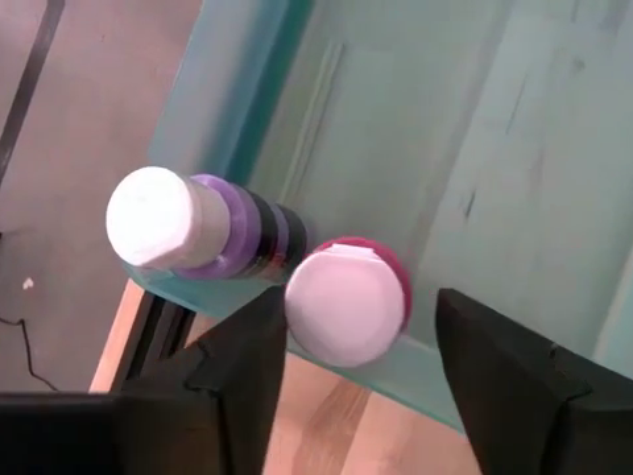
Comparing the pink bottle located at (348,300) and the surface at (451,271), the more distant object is the surface at (451,271).
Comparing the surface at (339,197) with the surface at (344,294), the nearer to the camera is the surface at (344,294).
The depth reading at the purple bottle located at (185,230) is 10.6cm.
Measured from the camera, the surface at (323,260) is 9.1cm away.
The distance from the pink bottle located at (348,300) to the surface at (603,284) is 13.1cm.
